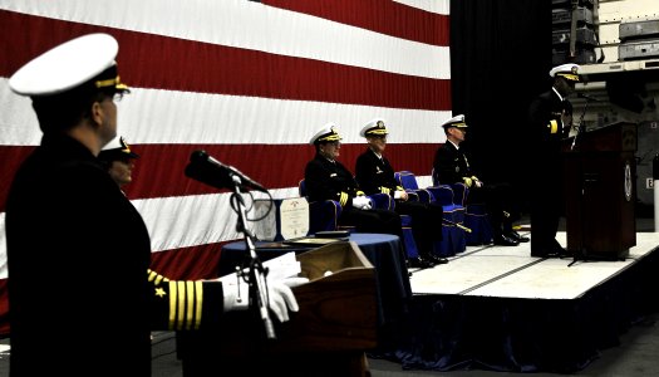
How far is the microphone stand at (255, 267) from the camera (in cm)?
141.8
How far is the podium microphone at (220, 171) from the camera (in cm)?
149.8
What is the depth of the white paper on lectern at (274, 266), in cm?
169.5
